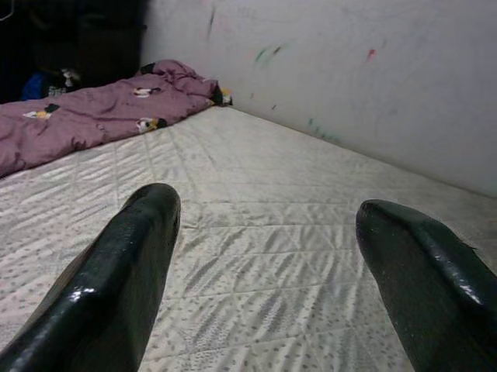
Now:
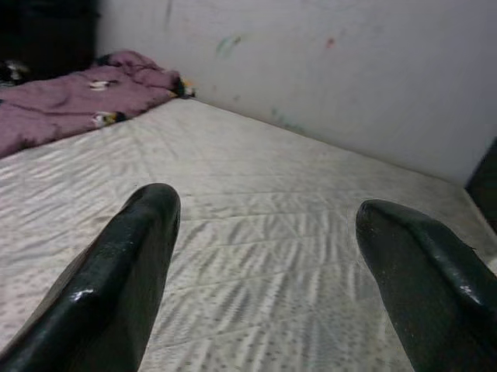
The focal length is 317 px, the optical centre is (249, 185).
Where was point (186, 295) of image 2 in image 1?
[224, 301]
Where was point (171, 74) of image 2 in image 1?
[210, 83]
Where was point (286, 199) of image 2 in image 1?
[323, 210]
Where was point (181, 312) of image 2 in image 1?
[219, 318]
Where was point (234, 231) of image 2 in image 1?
[270, 239]
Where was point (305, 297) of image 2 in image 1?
[342, 311]
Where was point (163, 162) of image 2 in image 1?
[202, 168]
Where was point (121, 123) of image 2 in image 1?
[162, 129]
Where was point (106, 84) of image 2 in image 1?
[149, 91]
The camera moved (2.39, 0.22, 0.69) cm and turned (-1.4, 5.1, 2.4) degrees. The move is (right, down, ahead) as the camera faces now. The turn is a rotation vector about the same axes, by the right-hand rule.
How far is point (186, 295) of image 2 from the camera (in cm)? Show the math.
Same point in image 1: (224, 301)
Lens distortion: small
Corrected for the turn = (224, 301) rotated by (1.4, -5.1, -2.4) degrees = (200, 295)
Parallax in x = 200 − 186 = 14 px
Pixels from centre = 200 − 249 = -49 px
Depth = (focal length × move right − pixels from centre × move ahead) / parallax = (317 × 2.39 − (-49) × 0.69) / 14 = (757.63 − (-33.81)) / 14 = 791.44 / 14 = 56.5 cm
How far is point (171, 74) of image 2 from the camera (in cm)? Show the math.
Same point in image 1: (210, 83)
Lens distortion: small
Corrected for the turn = (210, 83) rotated by (1.4, -5.1, -2.4) degrees = (176, 75)
Parallax in x = 176 − 171 = 5 px, too small to triangulate
Estimated depth ≈ 143.7 cm
